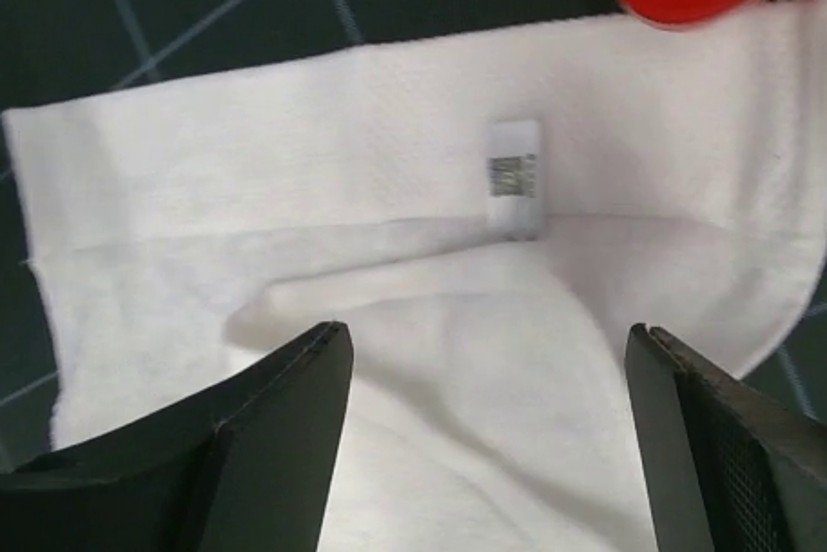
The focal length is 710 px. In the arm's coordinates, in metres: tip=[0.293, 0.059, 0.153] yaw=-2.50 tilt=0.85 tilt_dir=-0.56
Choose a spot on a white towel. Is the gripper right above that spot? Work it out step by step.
White towel: pixel (213, 213)
Going straight down, the gripper lands at: (626, 278)
Offset right in the image ~ -0.198 m
Offset up in the image ~ 0.022 m
Image right, in the arm's axes = (cos(yaw), sin(yaw)) = (cos(-2.50), sin(-2.50)) = (-0.801, -0.598)
Image up, in the arm's axes = (-sin(yaw), cos(yaw)) = (0.598, -0.801)
Move = offset right * image right + offset up * image up = -0.198 * (-0.801, -0.598) + 0.022 * (0.598, -0.801) = (0.172, 0.101) m
Goal = tip + move = (0.293, 0.059) + (0.172, 0.101) = (0.465, 0.160) m
Distance to move = sqrt(0.172**2 + 0.101**2) = 0.199 m
Lined up (within 0.02 m)? 0.199 >= 0.02, so no
